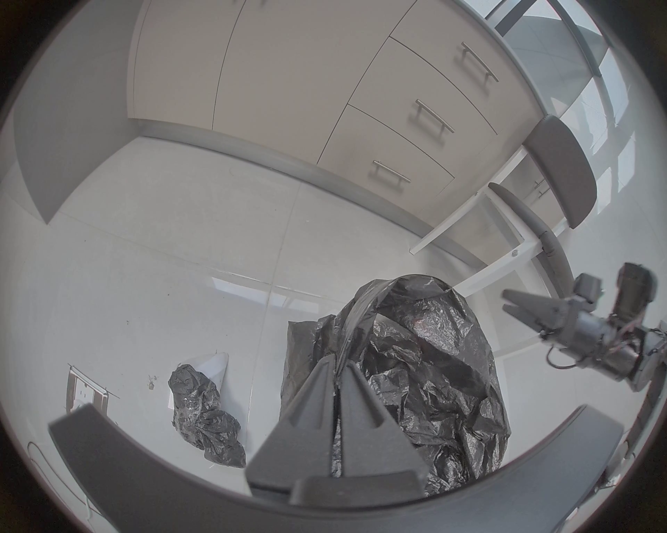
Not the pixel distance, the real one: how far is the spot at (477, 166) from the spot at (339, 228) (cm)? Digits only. 56.2
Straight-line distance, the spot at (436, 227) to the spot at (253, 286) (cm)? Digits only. 66.6
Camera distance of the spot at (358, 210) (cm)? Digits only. 72.7
